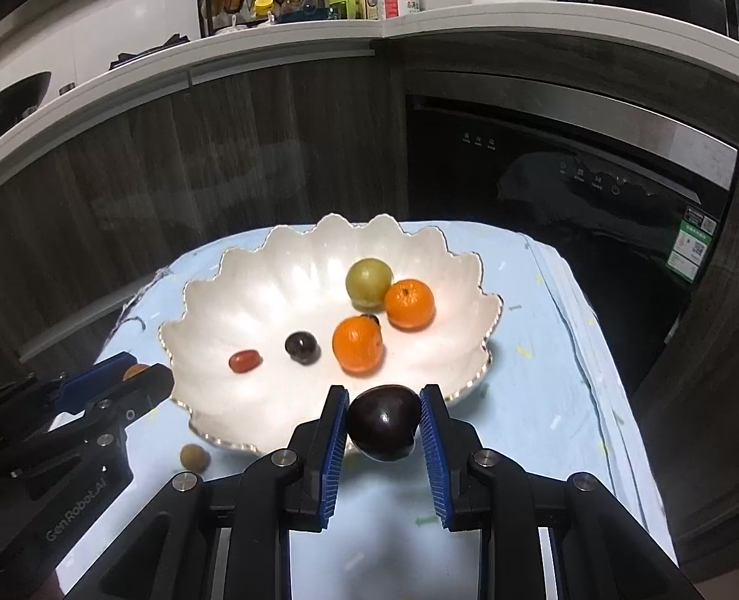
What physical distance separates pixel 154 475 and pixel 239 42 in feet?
1.971

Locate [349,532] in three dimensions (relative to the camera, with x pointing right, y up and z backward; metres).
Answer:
(-0.014, -0.151, -0.179)

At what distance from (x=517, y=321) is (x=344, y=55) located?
0.573 meters

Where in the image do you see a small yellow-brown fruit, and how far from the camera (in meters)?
(194,457), 0.212 meters

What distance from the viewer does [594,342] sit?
26.8 centimetres

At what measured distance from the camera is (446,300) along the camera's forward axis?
1.004 ft

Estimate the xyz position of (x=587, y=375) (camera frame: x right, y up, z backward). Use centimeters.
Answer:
(18.8, -6.5, -24.0)

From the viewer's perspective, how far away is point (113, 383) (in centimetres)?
13.9

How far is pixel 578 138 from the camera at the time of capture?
1.105 feet

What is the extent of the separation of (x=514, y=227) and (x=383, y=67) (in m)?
0.425

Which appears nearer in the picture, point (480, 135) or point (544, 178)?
point (544, 178)

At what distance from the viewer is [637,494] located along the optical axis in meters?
0.150

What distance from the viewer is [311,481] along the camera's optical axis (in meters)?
0.068

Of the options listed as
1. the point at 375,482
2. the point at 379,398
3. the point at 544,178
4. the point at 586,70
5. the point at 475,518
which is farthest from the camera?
the point at 544,178

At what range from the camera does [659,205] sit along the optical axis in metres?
0.270

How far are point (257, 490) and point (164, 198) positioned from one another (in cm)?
59.9

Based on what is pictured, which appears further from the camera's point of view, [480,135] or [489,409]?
[480,135]

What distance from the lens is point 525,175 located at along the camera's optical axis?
1.457 ft

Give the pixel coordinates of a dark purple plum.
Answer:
(383, 423)
